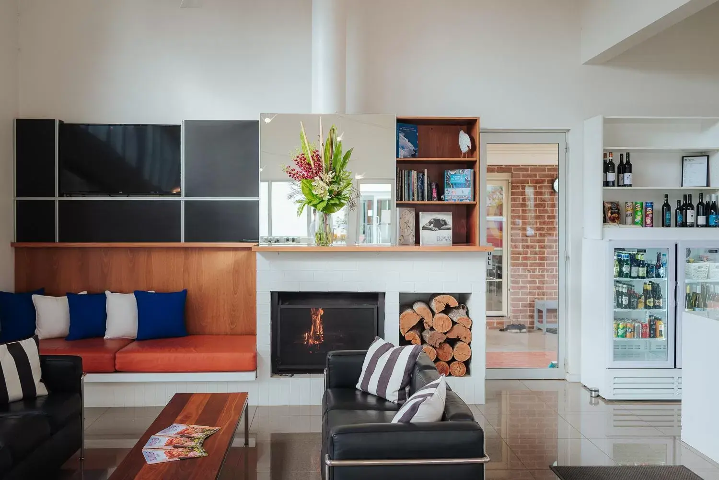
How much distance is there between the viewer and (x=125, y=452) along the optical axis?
3.63 m

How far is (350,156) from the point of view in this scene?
4.80 m

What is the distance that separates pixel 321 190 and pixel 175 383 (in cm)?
195

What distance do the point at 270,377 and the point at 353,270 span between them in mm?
1107

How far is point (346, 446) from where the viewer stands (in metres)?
2.30

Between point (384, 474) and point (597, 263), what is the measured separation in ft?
11.5

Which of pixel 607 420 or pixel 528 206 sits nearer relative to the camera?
pixel 607 420

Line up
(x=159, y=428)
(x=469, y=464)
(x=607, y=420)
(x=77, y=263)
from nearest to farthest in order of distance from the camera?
(x=469, y=464)
(x=159, y=428)
(x=607, y=420)
(x=77, y=263)

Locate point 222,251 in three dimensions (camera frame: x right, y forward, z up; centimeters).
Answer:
(-126, 520, -11)

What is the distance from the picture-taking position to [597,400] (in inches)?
192

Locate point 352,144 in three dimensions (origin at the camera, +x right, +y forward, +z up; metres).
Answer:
(-0.06, 4.85, 0.82)

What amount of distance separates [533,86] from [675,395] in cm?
303

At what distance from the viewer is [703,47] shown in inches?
213

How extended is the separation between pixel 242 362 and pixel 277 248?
3.10ft

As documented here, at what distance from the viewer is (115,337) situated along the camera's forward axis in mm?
4871

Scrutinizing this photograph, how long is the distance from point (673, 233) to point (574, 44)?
198cm

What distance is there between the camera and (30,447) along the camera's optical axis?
2.88 meters

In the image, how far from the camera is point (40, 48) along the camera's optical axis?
515cm

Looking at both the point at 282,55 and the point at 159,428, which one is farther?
the point at 282,55

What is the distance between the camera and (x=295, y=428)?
4.11 m

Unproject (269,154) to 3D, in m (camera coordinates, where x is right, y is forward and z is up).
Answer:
(-0.77, 4.83, 0.73)

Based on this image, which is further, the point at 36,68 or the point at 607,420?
the point at 36,68

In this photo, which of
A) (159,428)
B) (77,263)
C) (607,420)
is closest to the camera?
(159,428)
